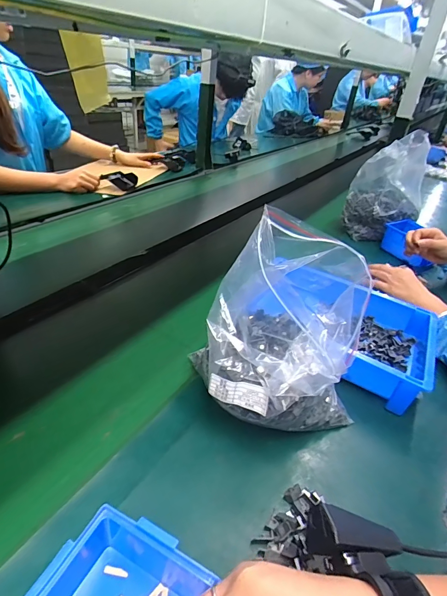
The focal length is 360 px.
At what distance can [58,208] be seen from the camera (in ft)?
3.810

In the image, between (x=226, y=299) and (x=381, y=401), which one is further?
(x=381, y=401)

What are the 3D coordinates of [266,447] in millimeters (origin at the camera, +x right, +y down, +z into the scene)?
(54, 189, 449)

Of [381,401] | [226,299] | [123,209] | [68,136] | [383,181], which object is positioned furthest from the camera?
[68,136]

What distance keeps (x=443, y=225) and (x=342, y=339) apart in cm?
195.5

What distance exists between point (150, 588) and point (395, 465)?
327 mm

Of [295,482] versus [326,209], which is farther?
[326,209]

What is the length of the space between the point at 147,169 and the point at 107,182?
297 mm

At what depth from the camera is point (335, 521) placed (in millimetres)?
260

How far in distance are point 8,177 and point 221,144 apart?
1.440 m

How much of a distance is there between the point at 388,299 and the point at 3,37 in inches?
51.52

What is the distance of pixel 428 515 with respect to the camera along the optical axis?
410 mm

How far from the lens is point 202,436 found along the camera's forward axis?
44.4 centimetres

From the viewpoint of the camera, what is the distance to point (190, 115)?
2.091 m

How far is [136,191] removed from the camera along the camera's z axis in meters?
1.218

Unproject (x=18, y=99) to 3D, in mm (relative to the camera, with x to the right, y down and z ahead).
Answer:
(-678, -657, 1177)

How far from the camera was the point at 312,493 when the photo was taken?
40.2 centimetres

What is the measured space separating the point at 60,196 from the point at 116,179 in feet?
0.623

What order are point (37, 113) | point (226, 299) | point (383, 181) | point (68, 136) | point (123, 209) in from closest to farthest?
point (226, 299), point (383, 181), point (123, 209), point (37, 113), point (68, 136)

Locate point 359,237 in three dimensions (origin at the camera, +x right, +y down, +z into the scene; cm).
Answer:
(40.1, -17.9, 104.6)

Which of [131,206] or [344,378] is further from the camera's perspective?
[131,206]

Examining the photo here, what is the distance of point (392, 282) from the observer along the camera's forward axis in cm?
74.7

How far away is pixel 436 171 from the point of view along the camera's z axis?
1.969 metres
